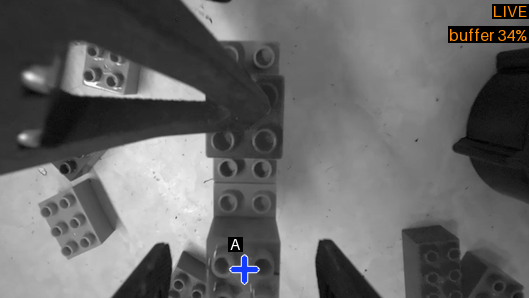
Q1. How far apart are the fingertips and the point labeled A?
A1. 0.006 meters

